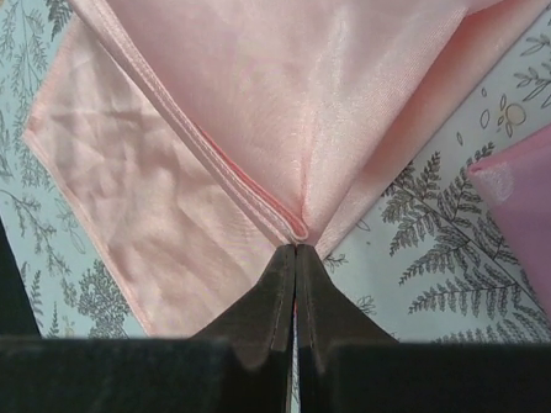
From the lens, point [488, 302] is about 186 mm away.
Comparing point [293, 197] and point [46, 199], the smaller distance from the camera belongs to point [293, 197].
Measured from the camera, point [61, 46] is 337 mm away.
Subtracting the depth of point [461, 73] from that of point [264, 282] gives -75 mm.
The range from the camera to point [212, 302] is 271 mm.
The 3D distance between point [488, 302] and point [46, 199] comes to 312 mm.
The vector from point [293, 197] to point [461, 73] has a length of 83 mm.
